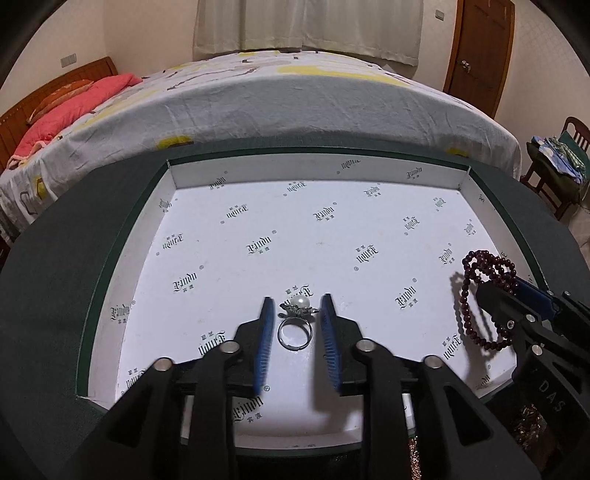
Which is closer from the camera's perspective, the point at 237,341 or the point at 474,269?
the point at 237,341

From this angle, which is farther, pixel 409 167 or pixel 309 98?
pixel 309 98

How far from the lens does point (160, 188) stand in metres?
0.175

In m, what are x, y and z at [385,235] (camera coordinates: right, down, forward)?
(0.069, -0.009, 0.171)

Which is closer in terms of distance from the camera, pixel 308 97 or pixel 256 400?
pixel 256 400

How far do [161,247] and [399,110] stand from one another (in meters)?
0.415

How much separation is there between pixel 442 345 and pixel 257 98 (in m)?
0.401

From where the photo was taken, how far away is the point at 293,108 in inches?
12.78

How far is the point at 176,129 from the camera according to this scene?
1.068ft

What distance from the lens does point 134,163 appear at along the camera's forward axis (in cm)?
29.4

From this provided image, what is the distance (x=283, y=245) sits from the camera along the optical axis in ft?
0.533

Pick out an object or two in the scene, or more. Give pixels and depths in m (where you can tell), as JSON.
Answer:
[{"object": "brown wooden door", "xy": [478, 47]}, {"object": "shallow white tray", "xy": [316, 174], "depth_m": 0.207}, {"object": "pink pillow", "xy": [77, 103]}, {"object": "bed", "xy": [295, 92], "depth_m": 0.310}, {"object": "pearl ring", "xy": [295, 325]}]

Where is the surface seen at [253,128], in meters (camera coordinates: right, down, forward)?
(-0.075, -0.200, 0.338)

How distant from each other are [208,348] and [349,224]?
0.135 meters

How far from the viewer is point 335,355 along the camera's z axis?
0.076 metres

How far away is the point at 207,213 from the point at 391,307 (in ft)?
0.529

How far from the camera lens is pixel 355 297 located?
0.138 m

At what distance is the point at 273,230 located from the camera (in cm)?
17.1
